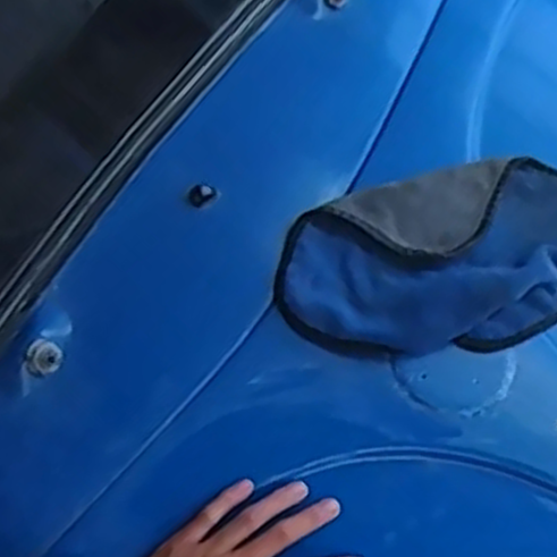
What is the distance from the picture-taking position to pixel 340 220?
68.4 centimetres

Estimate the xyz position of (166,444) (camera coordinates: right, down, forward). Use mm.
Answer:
(-79, 117, 633)

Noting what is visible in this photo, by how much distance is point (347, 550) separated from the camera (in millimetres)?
612

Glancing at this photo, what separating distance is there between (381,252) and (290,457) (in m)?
0.169

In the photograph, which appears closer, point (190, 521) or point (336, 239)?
point (190, 521)

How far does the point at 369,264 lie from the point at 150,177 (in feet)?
0.588

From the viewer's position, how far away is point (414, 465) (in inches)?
25.13

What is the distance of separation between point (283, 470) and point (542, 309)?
0.776ft

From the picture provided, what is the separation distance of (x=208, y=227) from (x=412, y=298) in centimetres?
16.4

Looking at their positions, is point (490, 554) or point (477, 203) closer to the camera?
point (490, 554)

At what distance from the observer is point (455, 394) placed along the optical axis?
2.151ft

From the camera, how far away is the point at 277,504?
2.018 ft

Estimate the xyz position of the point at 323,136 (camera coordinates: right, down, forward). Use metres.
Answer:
(0.037, -0.114, 0.732)

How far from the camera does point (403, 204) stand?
0.697m

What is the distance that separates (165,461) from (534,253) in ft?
1.041

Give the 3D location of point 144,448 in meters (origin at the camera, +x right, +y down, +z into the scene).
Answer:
(-0.094, 0.120, 0.632)

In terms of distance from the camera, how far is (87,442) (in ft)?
2.072

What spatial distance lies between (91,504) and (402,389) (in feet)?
0.772

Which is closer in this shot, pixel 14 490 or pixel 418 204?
pixel 14 490

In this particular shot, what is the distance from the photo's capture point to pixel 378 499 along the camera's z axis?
0.628 meters

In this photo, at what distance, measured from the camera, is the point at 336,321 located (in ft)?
2.178
